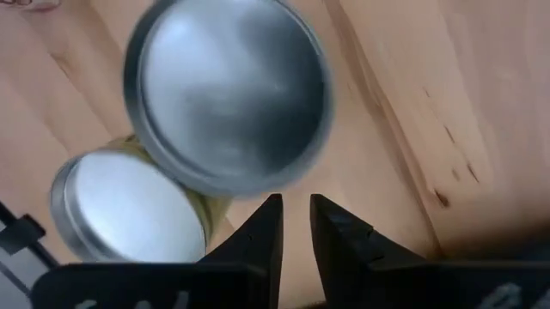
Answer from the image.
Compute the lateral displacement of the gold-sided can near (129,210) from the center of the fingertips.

7.0 cm to the left, roughly.

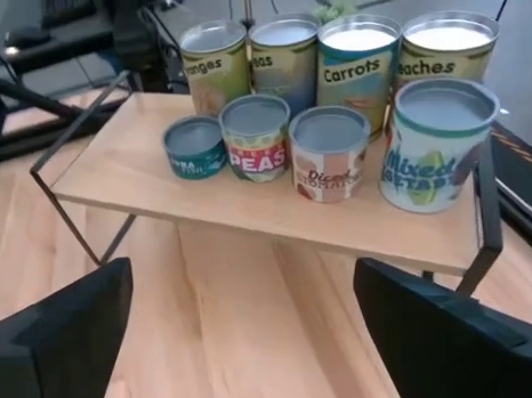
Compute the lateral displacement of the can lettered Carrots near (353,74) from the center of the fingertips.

10.6 cm to the right, roughly.

